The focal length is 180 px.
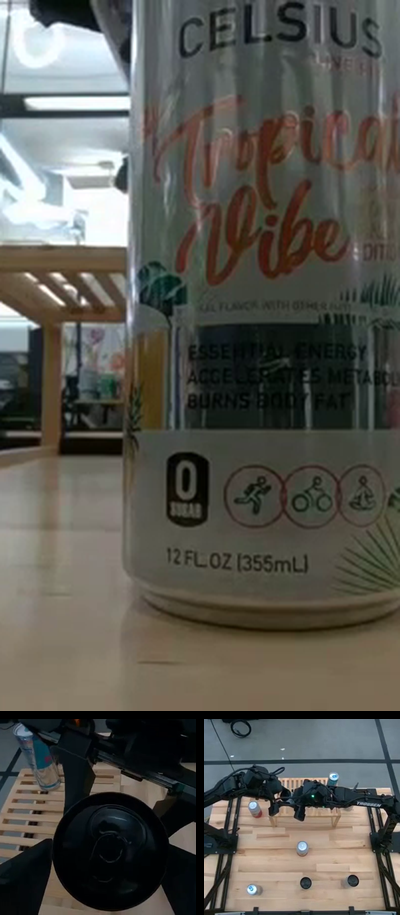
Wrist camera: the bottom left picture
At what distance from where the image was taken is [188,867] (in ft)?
0.249

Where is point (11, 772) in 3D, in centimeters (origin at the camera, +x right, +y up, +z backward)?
(-102.9, 52.5, -203.8)

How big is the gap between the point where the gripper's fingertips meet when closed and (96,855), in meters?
0.019

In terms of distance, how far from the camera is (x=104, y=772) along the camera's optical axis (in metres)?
0.412

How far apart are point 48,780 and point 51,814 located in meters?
0.071

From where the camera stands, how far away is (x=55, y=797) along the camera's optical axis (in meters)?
0.383

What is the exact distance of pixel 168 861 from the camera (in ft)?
0.299

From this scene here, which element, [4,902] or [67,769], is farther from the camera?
[67,769]

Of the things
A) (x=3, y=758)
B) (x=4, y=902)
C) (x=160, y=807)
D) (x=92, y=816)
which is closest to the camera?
(x=4, y=902)

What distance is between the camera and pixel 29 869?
69 millimetres

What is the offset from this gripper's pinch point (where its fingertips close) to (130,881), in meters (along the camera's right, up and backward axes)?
(0.012, -0.014, 0.015)

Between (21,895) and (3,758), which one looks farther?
(3,758)

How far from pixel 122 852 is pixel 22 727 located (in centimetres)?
29.1

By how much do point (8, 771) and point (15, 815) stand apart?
199.5cm

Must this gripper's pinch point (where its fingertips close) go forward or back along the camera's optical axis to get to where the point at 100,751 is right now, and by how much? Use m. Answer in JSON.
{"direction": "forward", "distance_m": 0.020}

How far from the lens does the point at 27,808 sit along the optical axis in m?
0.372

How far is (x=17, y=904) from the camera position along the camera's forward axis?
0.203 ft

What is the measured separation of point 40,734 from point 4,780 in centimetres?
213.4

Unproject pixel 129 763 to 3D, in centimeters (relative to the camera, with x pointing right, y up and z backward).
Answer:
(2.2, 3.8, -12.7)

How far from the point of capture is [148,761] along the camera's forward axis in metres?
0.119

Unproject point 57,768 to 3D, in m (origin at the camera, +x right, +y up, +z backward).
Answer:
(-0.085, 0.101, -0.366)

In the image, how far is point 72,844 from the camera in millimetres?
96

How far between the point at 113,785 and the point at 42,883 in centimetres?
32.5

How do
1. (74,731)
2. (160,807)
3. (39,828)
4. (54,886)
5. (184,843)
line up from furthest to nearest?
(184,843) → (39,828) → (54,886) → (160,807) → (74,731)

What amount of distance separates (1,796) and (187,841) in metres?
1.874

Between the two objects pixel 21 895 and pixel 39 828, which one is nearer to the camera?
pixel 21 895

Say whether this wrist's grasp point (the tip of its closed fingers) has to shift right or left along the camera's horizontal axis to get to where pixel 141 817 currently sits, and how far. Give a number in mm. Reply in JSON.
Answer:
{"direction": "right", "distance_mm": 18}
